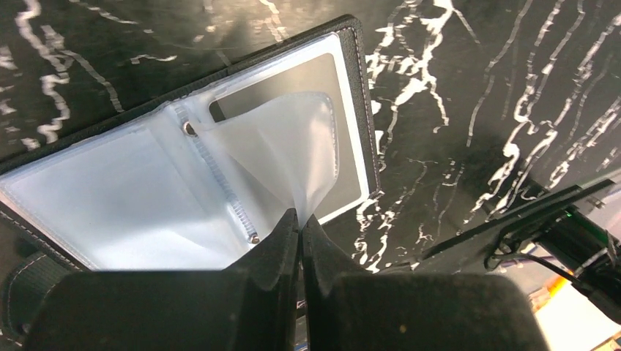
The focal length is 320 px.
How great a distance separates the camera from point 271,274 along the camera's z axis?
7.5cm

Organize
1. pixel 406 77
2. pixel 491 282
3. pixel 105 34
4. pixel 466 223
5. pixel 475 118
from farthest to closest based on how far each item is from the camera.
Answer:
pixel 466 223, pixel 475 118, pixel 406 77, pixel 105 34, pixel 491 282

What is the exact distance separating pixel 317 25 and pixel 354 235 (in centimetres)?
15.8

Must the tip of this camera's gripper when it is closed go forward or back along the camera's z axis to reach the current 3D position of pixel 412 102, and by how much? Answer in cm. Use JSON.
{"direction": "forward", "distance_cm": 2.4}

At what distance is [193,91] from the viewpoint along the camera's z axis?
0.396 feet

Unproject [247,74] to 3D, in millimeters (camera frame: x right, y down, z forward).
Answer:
(-23, -41, 125)

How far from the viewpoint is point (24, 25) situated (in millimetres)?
90

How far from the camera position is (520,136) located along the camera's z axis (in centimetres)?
24.7

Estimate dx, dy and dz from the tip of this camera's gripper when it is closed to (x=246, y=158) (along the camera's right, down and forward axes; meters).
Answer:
(-0.024, -0.027, -0.005)

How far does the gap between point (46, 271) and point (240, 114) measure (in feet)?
0.383

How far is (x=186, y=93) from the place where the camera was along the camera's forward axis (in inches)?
4.74

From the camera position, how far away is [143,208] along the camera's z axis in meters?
0.142

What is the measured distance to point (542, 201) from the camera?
0.367 m

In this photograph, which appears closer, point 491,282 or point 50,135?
point 491,282

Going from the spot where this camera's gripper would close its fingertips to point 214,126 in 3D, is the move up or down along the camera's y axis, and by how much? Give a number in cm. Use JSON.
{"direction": "up", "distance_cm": 3.9}

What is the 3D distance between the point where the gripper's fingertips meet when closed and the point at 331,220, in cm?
6.9

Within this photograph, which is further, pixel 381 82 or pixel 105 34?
pixel 381 82

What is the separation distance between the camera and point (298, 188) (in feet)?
0.478

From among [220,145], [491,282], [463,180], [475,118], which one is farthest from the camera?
[463,180]

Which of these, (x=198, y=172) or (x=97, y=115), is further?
(x=198, y=172)

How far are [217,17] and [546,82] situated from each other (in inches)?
8.80

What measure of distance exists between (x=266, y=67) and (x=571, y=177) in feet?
1.295

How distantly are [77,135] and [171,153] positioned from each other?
3.3cm

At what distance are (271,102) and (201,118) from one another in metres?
0.030

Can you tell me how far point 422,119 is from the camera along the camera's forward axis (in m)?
0.187

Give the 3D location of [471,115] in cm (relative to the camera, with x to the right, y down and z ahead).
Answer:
(10.8, -4.1, 20.4)

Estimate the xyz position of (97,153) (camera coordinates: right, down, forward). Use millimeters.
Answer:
(-80, -9, 120)
